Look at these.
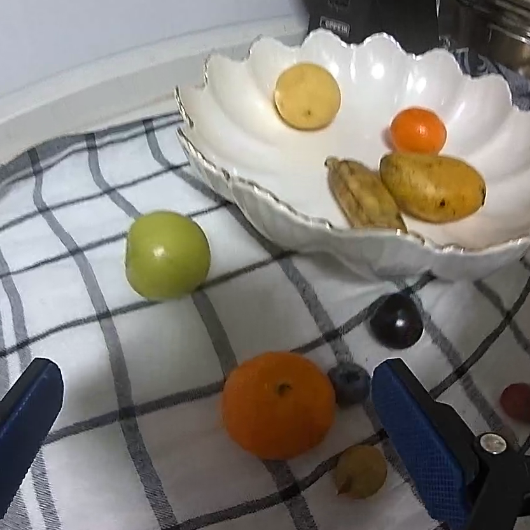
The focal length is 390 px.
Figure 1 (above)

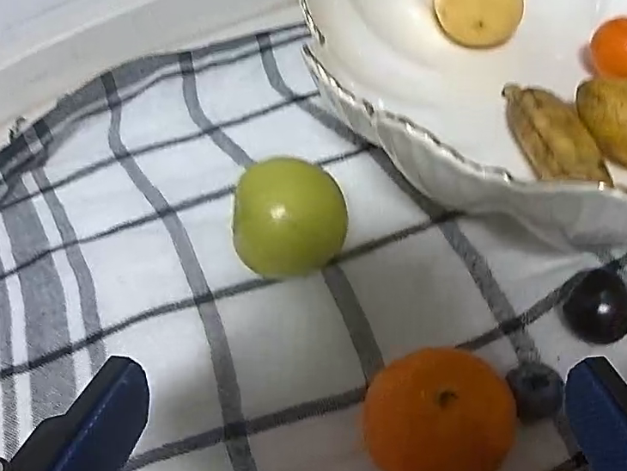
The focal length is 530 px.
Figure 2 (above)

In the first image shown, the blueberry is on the right.
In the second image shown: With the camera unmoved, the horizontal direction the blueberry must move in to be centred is left.
